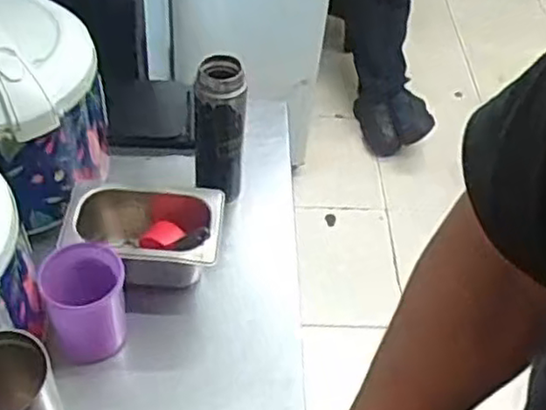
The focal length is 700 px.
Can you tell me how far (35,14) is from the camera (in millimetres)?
827

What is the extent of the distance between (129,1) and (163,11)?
0.198 m

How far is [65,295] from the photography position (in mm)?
744

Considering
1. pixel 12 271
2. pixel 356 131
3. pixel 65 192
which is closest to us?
pixel 12 271

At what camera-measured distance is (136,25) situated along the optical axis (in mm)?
1557

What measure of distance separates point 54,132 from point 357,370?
3.447 feet

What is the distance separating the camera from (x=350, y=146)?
2094mm

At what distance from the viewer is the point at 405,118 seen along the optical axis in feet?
7.150

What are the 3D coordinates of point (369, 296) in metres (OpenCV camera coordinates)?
(0.262, 0.247, 1.890)

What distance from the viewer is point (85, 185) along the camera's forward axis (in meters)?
0.865

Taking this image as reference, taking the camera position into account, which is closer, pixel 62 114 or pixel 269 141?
pixel 62 114

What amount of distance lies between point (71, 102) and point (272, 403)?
40.7cm

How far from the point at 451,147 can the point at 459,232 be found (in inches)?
67.56

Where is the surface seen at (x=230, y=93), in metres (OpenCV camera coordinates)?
(-0.050, -0.131, 0.822)

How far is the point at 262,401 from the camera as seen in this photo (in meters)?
0.777

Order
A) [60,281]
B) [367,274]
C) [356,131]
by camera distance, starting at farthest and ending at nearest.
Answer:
[356,131] → [367,274] → [60,281]

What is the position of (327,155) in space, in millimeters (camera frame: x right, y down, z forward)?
(160, -147, 2051)

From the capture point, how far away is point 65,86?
30.96 inches

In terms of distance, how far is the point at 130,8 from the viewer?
150.8 centimetres

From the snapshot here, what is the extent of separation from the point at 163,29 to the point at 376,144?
0.741 metres

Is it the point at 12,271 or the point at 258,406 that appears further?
the point at 258,406

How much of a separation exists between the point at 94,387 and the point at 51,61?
14.56 inches

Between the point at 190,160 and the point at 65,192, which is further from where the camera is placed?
the point at 190,160
